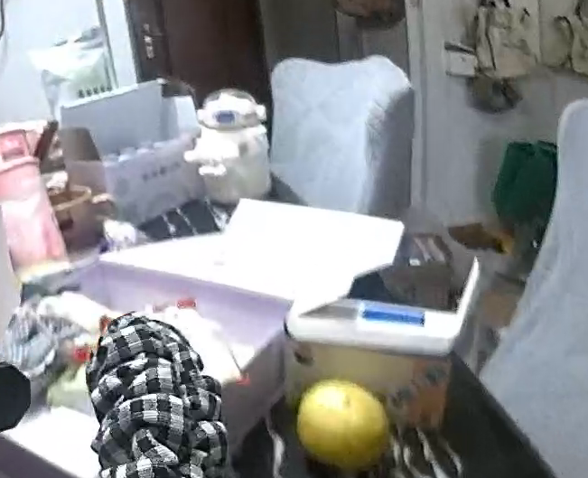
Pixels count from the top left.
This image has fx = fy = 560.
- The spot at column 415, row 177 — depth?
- That's 2173mm.
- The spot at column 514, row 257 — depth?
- That's 2021mm.
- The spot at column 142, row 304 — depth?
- That's 504mm.
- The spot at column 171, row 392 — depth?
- That's 120mm.
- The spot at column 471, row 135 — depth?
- That's 2161mm.
